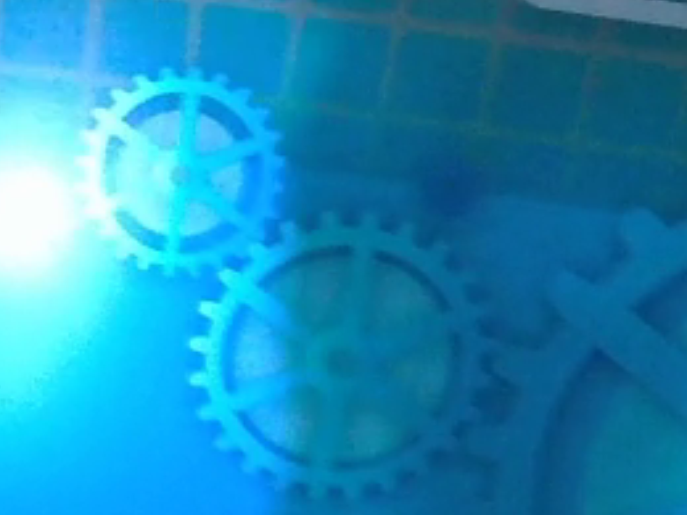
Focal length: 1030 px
From the lens, the spot at (632, 275) is about 43.7 cm away.
From where the picture was taken, the spot at (484, 328) is about 43.5 cm away.
The range from the camera to the spot at (397, 22) is 40.1 cm.
Along the camera's viewing axis, the spot at (355, 429) is 43.8 cm out.
A straight line from the spot at (611, 389) to the spot at (632, 275) would be 4.9 cm long.
From the lens, the spot at (405, 67) is about 40.5 cm away.
